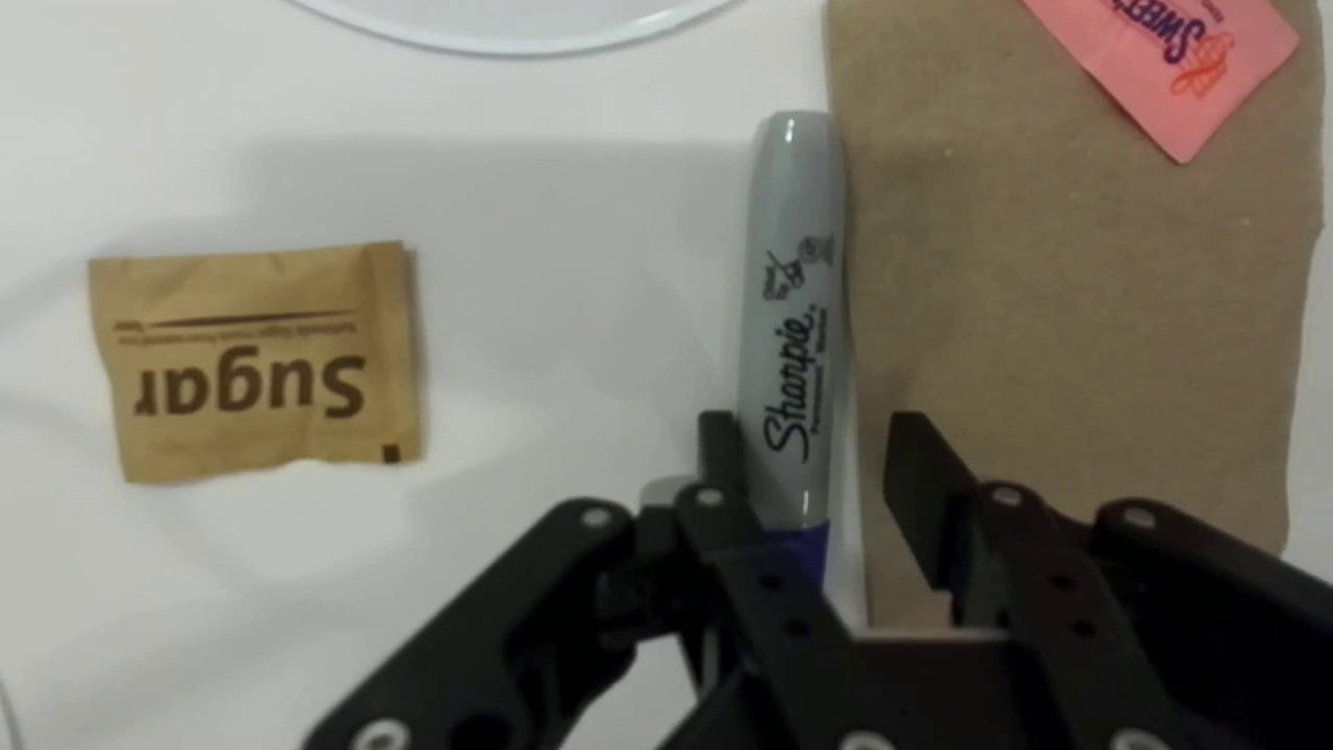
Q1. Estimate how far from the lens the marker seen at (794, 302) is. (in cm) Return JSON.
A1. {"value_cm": 15.7}

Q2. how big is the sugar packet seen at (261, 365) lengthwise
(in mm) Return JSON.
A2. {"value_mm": 65}

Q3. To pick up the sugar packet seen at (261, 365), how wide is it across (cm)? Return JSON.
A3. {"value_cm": 4.6}

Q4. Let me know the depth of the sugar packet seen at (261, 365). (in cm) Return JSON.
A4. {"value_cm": 16.1}

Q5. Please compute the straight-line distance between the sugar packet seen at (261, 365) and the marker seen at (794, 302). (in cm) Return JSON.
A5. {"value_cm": 11.2}

